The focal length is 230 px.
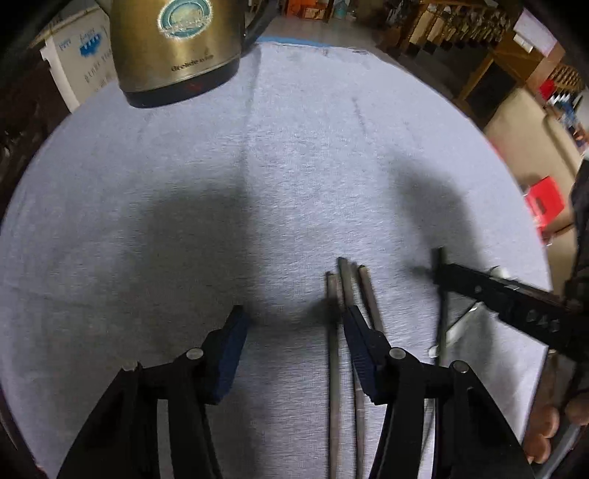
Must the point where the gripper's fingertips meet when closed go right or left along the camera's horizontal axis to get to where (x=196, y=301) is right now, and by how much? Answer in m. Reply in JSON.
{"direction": "left", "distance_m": 0.058}

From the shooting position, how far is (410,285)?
150mm

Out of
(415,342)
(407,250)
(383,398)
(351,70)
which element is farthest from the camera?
(351,70)

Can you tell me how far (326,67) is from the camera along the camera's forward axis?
0.783ft

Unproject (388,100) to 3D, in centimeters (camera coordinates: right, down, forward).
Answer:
(12.5, -20.1, 22.9)

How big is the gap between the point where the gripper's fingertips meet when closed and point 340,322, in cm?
3.0

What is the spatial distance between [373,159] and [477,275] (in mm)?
132

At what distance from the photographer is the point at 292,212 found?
0.154 m

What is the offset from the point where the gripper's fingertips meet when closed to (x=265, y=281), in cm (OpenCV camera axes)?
(-1.7, -1.8, 0.6)

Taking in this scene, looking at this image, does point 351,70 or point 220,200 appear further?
point 351,70

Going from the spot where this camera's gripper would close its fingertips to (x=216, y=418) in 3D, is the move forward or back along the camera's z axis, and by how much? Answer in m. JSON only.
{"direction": "back", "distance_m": 0.026}

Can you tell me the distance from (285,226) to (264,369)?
0.299 ft

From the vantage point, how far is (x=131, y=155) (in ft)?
0.501

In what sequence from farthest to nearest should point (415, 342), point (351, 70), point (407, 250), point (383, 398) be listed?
point (351, 70)
point (407, 250)
point (415, 342)
point (383, 398)

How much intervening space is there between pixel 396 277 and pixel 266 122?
0.170 meters

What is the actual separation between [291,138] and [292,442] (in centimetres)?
22.8

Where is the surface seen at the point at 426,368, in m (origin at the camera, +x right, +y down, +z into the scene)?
(0.050, 0.044, 0.067)

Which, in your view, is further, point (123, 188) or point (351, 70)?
point (351, 70)

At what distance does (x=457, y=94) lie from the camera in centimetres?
130.9

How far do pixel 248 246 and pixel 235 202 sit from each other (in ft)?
0.110

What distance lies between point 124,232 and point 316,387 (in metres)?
0.169

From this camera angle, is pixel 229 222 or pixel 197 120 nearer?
pixel 229 222

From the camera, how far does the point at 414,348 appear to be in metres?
0.135

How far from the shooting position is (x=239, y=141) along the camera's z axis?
6.65 inches

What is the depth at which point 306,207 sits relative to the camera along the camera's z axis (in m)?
0.156

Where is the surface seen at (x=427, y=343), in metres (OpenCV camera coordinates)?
(0.099, 0.067, 0.137)

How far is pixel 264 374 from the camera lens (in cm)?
11.8
